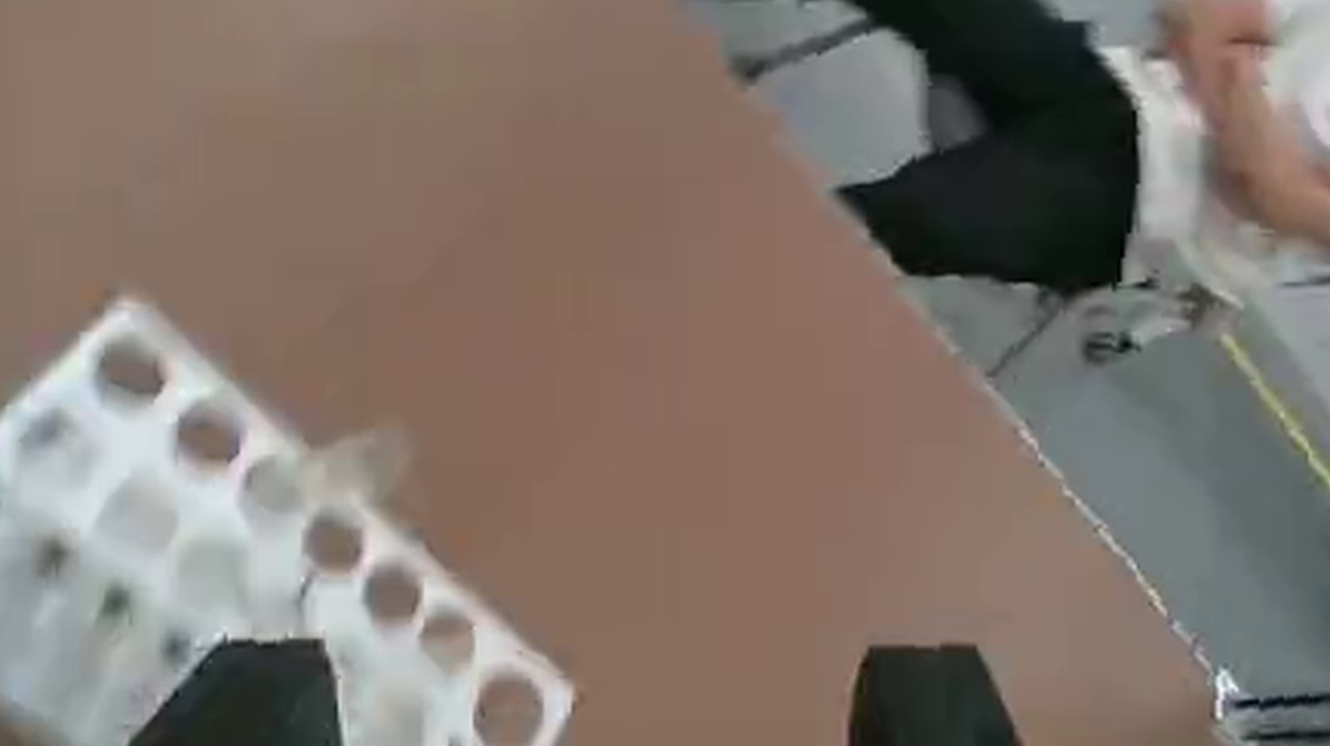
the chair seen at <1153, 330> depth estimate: 101.8 in
